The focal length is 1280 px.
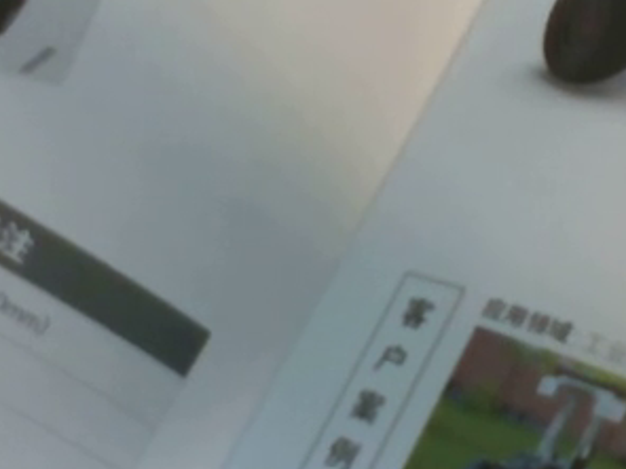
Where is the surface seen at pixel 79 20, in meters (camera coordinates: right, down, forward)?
(-0.032, -0.030, 0.184)

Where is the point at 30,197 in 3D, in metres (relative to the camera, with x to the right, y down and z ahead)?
(-0.039, -0.005, 0.178)

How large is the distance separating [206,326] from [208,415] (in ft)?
0.042

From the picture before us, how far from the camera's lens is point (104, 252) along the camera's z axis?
0.589 feet

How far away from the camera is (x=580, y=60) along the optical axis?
0.192 meters

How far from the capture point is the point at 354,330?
0.185 m

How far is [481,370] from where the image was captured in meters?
0.174

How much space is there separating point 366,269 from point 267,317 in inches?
0.65

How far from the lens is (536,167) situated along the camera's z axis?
0.186 m

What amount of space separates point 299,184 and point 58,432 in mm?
50

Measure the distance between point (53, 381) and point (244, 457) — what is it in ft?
0.094

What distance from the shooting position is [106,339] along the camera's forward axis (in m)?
0.178

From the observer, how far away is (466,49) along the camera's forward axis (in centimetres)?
20.2

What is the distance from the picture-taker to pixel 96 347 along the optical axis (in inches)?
6.98

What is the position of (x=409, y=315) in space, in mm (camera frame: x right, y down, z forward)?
(14, 12, 182)

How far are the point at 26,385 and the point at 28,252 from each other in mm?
18

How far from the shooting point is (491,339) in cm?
17.5

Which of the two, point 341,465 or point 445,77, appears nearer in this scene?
point 341,465

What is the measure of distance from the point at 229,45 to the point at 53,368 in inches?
2.09

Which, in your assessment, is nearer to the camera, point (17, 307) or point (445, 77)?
point (17, 307)
